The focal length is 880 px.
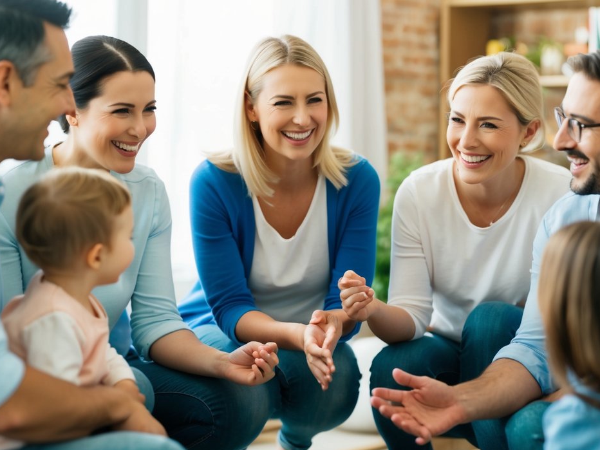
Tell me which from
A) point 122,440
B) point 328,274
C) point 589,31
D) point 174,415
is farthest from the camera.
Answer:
point 589,31

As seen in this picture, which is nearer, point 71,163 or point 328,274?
point 71,163

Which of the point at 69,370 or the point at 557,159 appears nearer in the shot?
the point at 69,370

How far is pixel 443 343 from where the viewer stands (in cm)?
242

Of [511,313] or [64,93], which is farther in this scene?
[511,313]

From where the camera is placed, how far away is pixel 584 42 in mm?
4702

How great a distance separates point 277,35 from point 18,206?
278 cm

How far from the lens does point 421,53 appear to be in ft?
16.6

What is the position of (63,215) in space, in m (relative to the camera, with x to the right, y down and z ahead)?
(-0.42, -0.02, 1.57)

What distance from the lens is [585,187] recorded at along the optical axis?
2.10 meters

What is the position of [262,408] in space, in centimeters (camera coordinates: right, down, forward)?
(-10, 47, 224)

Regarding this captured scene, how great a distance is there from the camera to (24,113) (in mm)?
1591

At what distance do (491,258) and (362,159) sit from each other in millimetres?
483

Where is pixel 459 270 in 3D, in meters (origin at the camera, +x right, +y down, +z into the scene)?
(0.45, 0.13, 2.46)

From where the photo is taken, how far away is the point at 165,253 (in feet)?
7.38

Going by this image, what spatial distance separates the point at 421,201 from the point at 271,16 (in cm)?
202

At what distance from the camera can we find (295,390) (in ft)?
7.79

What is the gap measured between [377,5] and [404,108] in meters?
0.65

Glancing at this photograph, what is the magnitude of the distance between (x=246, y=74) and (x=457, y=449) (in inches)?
62.7

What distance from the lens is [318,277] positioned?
255 cm

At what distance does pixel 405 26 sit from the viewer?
16.3ft

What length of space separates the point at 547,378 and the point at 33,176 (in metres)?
1.28

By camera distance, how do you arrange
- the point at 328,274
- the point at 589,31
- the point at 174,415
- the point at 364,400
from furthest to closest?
the point at 589,31 → the point at 364,400 → the point at 328,274 → the point at 174,415
